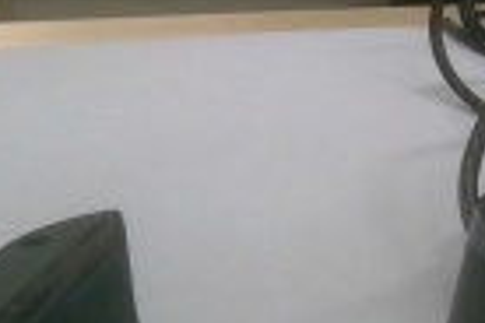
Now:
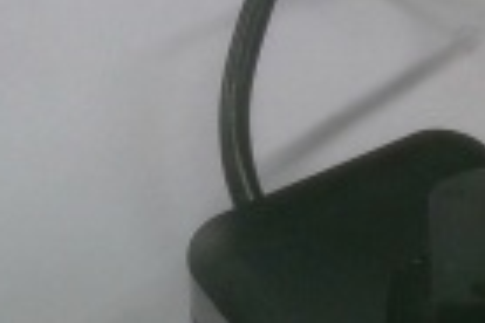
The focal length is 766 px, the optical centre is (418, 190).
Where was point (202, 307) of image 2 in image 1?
[484, 232]
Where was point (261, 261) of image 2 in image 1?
out of view
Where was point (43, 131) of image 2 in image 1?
[325, 190]
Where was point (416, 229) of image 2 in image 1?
out of view
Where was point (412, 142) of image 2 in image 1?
out of view
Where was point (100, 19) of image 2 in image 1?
[356, 134]
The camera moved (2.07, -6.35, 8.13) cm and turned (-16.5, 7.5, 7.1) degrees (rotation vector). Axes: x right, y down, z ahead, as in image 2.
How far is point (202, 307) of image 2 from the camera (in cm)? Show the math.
Same point in image 1: (484, 232)
Lens distortion: small
Corrected for the turn = (484, 232) rotated by (16.5, -7.5, -7.1) degrees = (374, 6)
Shift in y = 6 − 307 = -301 px
Pixels from centre = 6 − 190 = -184 px
Depth = (focal length × move down − pixels from centre × move ahead) ÷ shift = (766 × (-6.35) − (-184) × 8.13) ÷ (-301) = (-4864.1 − (-1495.92)) ÷ (-301) = -3368.18 ÷ (-301) = 11.2 cm
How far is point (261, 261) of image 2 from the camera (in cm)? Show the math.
Same point in image 1: out of view, so can't triangulate
Depth ≈ 11.2 cm
